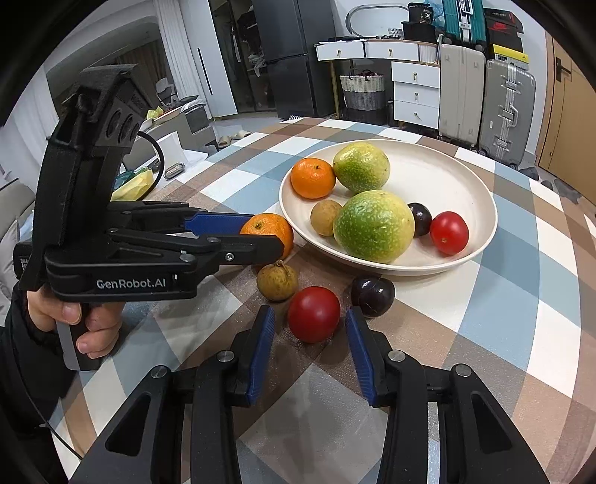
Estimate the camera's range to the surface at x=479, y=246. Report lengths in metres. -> 0.125 metres
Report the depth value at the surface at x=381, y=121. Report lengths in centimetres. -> 151.1 centimetres
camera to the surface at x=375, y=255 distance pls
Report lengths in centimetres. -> 13.2 centimetres
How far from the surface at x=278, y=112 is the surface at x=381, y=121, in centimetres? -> 111.3 centimetres
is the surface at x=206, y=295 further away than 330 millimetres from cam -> no
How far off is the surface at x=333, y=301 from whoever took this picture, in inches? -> 4.8 inches
